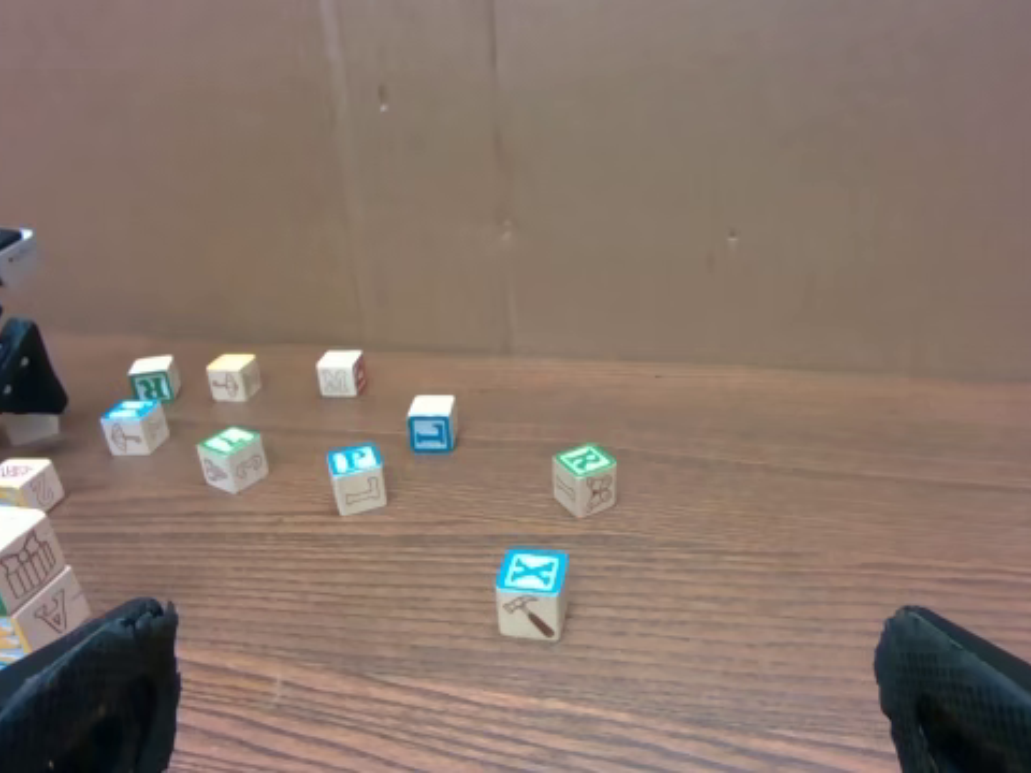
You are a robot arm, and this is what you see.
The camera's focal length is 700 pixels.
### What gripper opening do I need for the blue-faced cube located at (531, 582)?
I'd estimate 0.031 metres.

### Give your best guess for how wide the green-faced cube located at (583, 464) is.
Looks like 0.037 metres.

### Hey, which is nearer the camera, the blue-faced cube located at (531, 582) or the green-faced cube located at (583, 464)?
The blue-faced cube, by the look of it.

